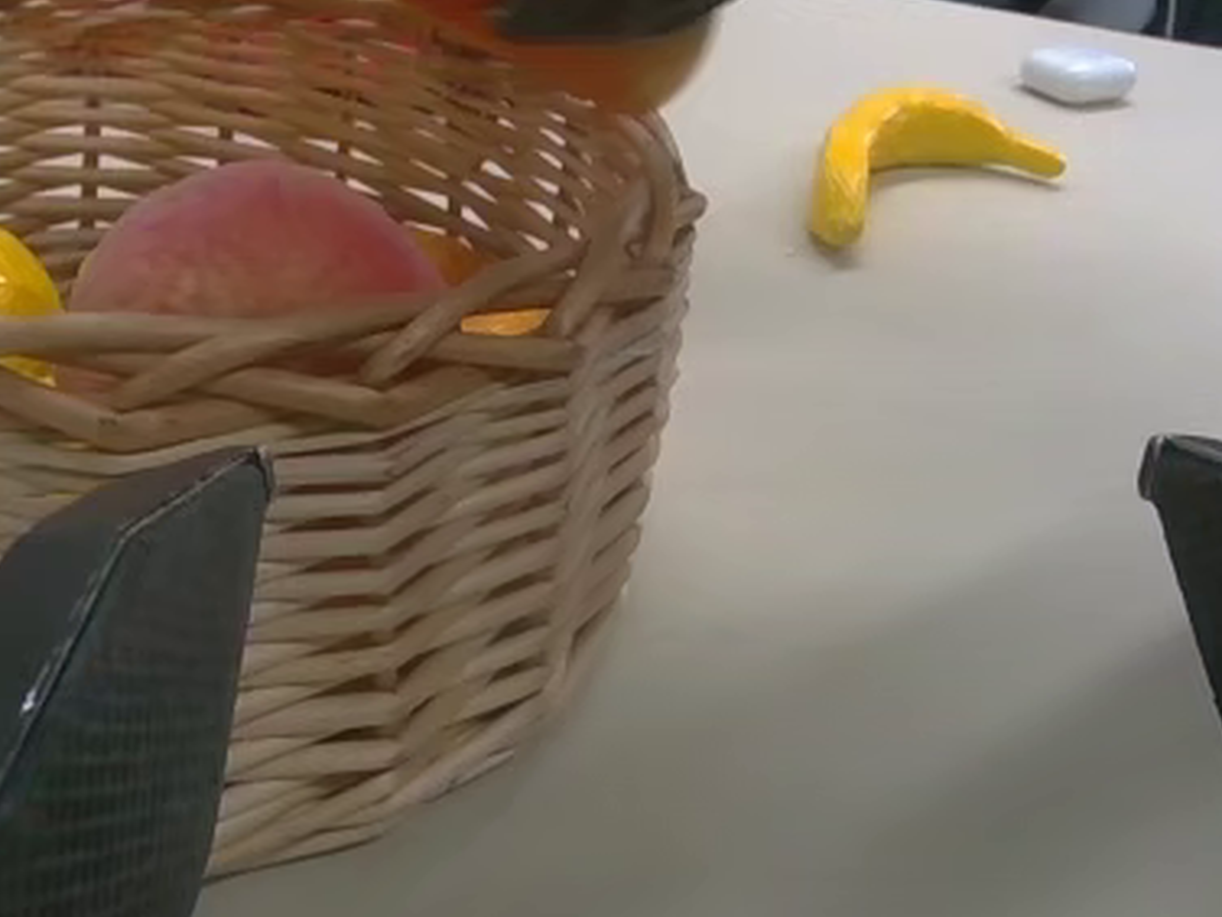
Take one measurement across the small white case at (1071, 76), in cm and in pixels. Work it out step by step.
True span ~ 5.8 cm
Edges: (1022, 76), (1135, 76)
Apparent span = 1135 - 1022 = 113 px
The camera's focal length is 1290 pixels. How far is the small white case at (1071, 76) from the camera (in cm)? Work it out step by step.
Depth = focal length * true span / apparent span = 1290 * 5.8 / 113 = 66.2 cm
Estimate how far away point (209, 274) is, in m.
0.213
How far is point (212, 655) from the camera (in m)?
0.087
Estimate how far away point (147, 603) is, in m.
0.076
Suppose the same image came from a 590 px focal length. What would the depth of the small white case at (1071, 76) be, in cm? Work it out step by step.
Depth = focal length * true span / apparent span = 590 * 5.8 / 113 = 30.3 cm
